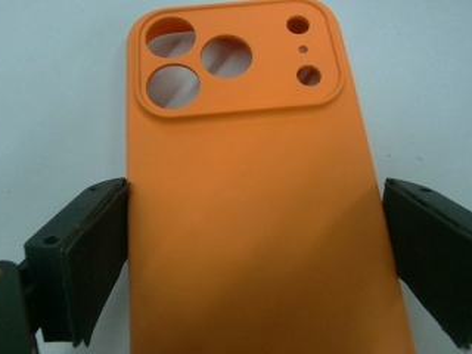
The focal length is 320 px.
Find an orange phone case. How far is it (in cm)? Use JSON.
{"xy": [261, 269], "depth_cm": 8.1}
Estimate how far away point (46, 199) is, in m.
0.112
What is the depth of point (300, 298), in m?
0.078
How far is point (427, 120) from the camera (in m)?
0.112
